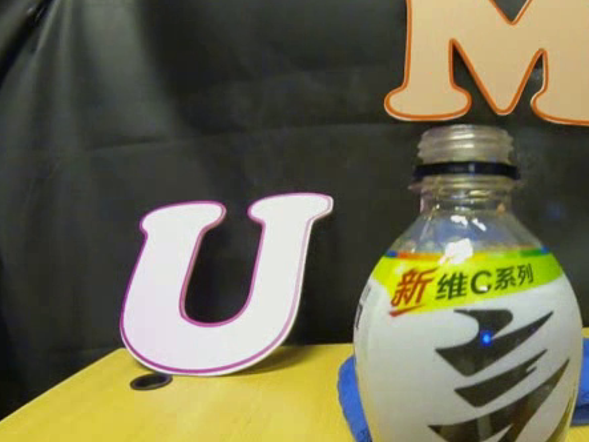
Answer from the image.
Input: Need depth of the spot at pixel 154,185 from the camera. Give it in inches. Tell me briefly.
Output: Depth: 26.0 inches.
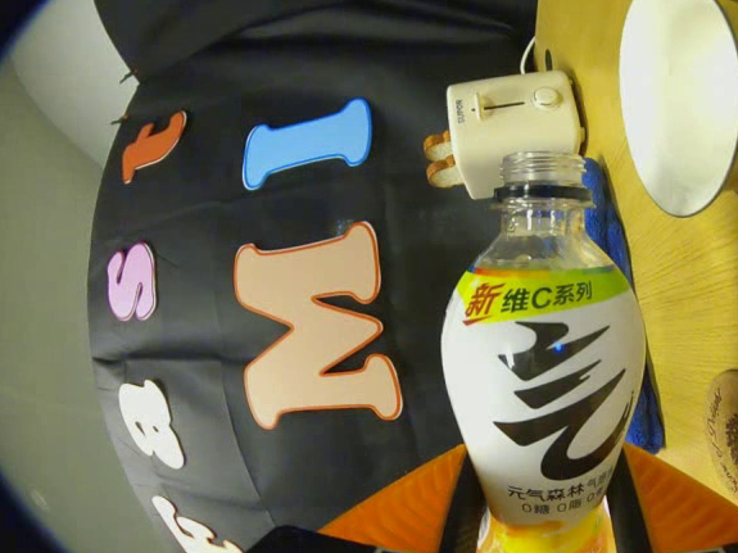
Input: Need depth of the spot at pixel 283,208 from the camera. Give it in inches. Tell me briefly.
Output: Depth: 32.5 inches.
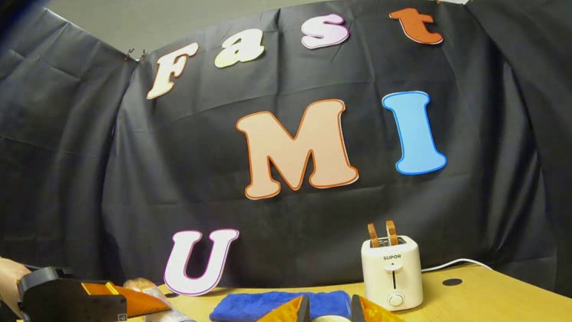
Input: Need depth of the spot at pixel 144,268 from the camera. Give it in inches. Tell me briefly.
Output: Depth: 32.4 inches.
